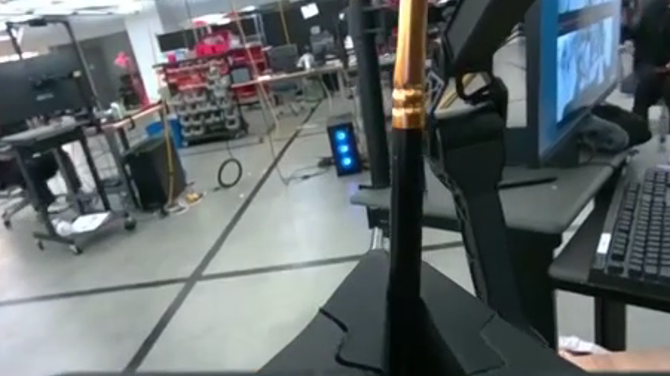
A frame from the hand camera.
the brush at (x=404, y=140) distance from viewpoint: 0.09 m
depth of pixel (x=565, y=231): 0.77 m
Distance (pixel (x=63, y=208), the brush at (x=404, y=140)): 4.84 m
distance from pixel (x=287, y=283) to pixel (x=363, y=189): 1.79 m
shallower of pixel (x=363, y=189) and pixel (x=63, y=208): Pixel (x=363, y=189)
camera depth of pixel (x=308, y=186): 4.21 m
